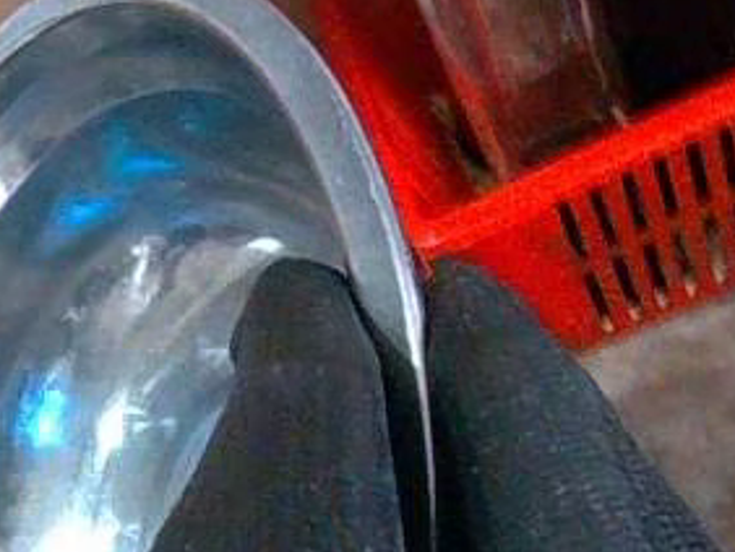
Query: How do the point at <303, 6> and the point at <496, 243> compare, which is closer to the camera?
Result: the point at <496, 243>
Query: Tell me the distance between the point at <496, 243> and the point at <69, 233>.
Result: roughly 143 millimeters
Query: Check the photo: how much farther is the point at <621, 147> than the point at <69, 233>?
Result: roughly 106 millimeters
Query: I'd like the distance from the camera to the point at <686, 113>.
Result: roughly 279 millimeters
Query: Work out how far the point at <1, 412> is from the point at <621, 147>.
Result: roughly 173 millimeters
Query: Report the depth value at the point at <637, 503>.
Result: roughly 65 millimeters
